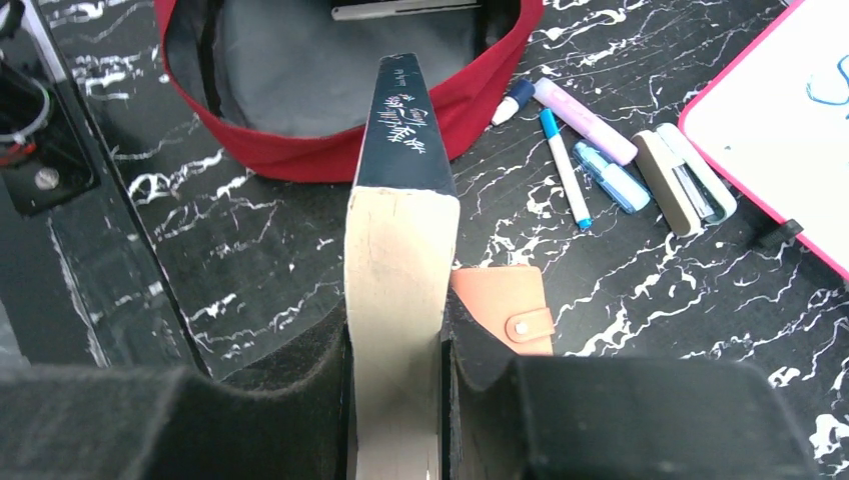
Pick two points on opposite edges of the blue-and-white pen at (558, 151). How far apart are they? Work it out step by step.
True size ≈ 12.4 cm
Opposite edges: (543, 110), (586, 228)
Size in pixels = sqrt((586 - 543)^2 + (228 - 110)^2) = 126 px
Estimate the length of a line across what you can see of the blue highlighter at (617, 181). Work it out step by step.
True size ≈ 8.5 cm
Opposite edges: (575, 143), (643, 206)
Size in pixels = sqrt((643 - 575)^2 + (206 - 143)^2) = 93 px
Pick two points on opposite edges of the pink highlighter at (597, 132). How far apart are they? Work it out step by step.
True size ≈ 11.8 cm
Opposite edges: (536, 83), (632, 160)
Size in pixels = sqrt((632 - 536)^2 + (160 - 83)^2) = 123 px
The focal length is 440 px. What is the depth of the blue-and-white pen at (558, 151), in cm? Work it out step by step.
Distance from the camera = focal length * true size / size in pixels = 440 * 12.4 / 126 = 43.3 cm
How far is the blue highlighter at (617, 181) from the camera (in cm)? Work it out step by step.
Distance from the camera = focal length * true size / size in pixels = 440 * 8.5 / 93 = 40.2 cm
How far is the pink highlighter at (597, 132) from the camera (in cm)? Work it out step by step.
Distance from the camera = focal length * true size / size in pixels = 440 * 11.8 / 123 = 42.2 cm
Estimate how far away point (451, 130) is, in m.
0.376
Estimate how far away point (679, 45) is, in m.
0.461
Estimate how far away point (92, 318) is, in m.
0.362
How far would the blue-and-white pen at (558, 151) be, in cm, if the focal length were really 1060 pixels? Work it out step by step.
Distance from the camera = focal length * true size / size in pixels = 1060 * 12.4 / 126 = 104.3 cm
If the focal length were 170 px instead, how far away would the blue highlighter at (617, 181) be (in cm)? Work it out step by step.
Distance from the camera = focal length * true size / size in pixels = 170 * 8.5 / 93 = 15.5 cm
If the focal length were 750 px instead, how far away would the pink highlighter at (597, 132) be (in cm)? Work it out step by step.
Distance from the camera = focal length * true size / size in pixels = 750 * 11.8 / 123 = 72.0 cm
